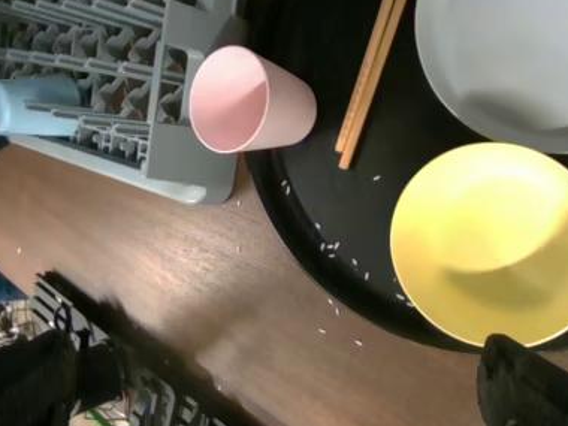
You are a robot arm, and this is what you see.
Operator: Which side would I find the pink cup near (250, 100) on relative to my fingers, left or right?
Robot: Left
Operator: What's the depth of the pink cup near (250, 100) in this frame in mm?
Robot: ~394 millimetres
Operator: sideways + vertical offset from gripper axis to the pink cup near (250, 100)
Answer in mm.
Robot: Left by 21 millimetres; down by 35 millimetres
